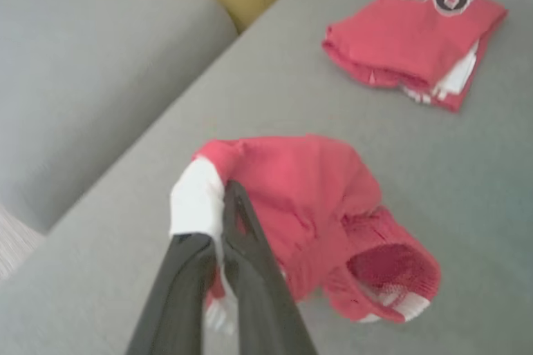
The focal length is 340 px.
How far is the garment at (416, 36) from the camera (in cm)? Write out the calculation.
Real size ~ 16.9 cm
Endpoints: (351, 17), (483, 57)
Apparent size = sqrt((483 - 351)**2 + (57 - 17)**2) = 138 px
Distance = focal length * real size / apparent size = 340 * 16.9 / 138 = 41.6 cm
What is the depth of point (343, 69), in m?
0.443
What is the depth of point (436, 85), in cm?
38.2
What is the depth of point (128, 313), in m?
0.334
